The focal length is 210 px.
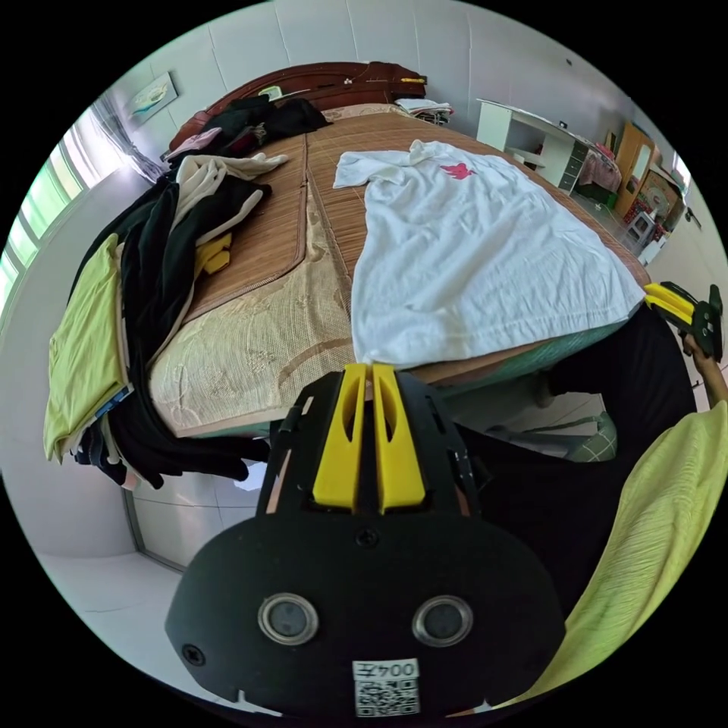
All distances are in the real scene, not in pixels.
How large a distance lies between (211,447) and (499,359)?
440 millimetres

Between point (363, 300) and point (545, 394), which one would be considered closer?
point (363, 300)

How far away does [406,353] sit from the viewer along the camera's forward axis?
17.4 cm

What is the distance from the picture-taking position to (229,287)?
271 millimetres

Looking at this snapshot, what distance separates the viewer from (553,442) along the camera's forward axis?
0.34 meters

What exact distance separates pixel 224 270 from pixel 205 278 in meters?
0.04

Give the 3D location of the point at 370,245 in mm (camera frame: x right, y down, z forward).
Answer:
(5, -166, 254)

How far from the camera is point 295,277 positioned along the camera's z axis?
23.4 centimetres

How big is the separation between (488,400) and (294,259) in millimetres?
793

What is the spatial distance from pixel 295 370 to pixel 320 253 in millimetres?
182

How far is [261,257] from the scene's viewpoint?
0.29 meters

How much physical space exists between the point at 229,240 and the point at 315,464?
45.3cm

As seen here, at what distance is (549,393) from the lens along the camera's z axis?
63.2cm

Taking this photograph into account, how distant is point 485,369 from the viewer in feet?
0.62

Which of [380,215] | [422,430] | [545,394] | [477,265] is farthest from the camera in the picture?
[545,394]

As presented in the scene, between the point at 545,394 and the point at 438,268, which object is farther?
the point at 545,394

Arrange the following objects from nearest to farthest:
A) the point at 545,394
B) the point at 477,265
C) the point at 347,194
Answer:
1. the point at 477,265
2. the point at 347,194
3. the point at 545,394

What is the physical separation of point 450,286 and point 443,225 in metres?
0.15

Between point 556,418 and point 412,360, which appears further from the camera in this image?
point 556,418

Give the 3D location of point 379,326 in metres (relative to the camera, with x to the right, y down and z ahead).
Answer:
(0.011, -0.040, 0.185)

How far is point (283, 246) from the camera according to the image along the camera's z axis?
29.2 centimetres

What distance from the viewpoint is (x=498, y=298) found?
0.19 meters

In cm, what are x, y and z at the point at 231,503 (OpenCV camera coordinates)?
(-56.1, 55.0, 68.5)
